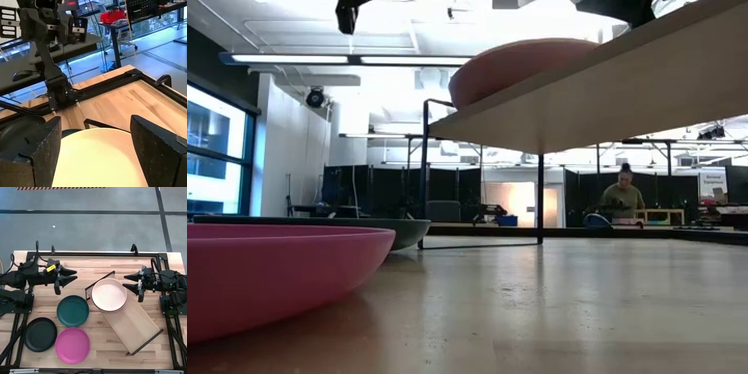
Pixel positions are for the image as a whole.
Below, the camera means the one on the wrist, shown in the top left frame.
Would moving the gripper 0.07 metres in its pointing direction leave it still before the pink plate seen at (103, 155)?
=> yes
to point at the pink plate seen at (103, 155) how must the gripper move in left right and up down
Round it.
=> right 0.03 metres / down 0.13 metres
